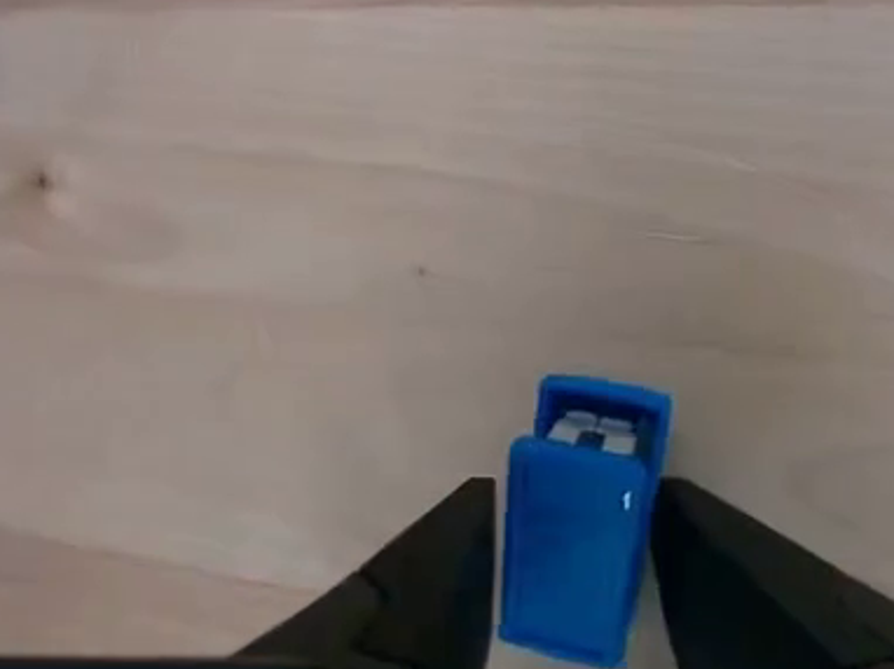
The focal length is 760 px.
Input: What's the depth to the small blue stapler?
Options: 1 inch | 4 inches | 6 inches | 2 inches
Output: 4 inches
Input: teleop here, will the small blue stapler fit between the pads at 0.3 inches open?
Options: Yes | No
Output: No
